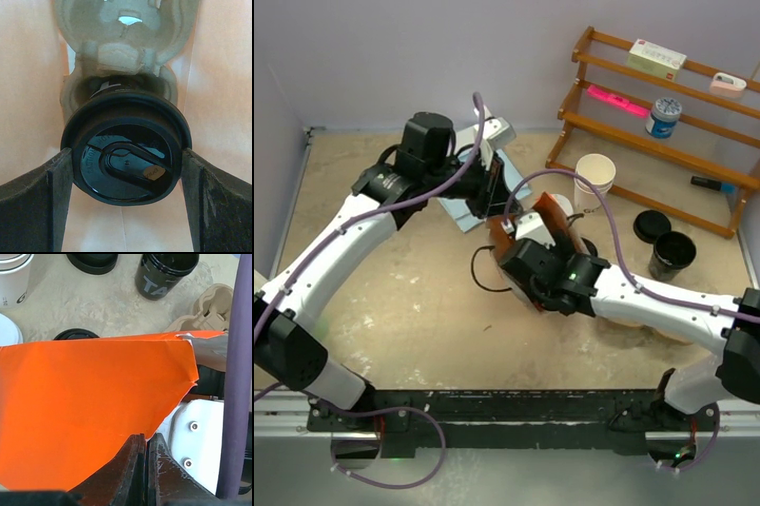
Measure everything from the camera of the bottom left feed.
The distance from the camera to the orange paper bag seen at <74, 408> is 193 millimetres.
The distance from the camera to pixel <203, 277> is 586 millimetres.
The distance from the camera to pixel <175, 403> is 141 millimetres.
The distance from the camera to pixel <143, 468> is 102 millimetres.
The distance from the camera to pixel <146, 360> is 159 millimetres.
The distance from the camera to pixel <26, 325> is 454 millimetres.
